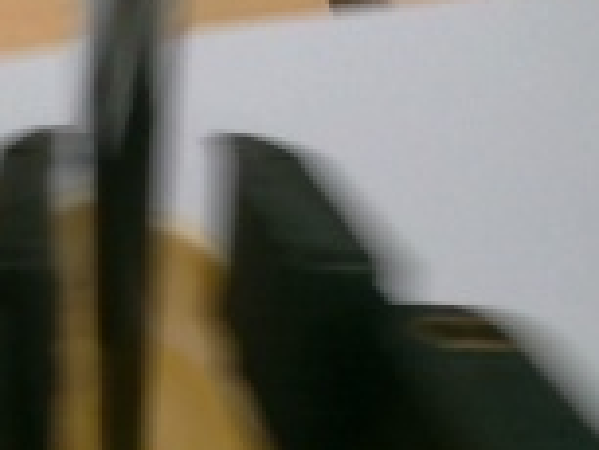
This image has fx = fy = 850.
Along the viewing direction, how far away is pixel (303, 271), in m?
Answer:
0.087
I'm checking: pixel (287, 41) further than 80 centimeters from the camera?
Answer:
no
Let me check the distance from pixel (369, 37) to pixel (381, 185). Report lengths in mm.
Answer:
96
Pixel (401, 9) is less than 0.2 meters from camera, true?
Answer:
no
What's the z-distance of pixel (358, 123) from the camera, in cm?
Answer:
36.1
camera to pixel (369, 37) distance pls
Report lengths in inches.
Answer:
16.0
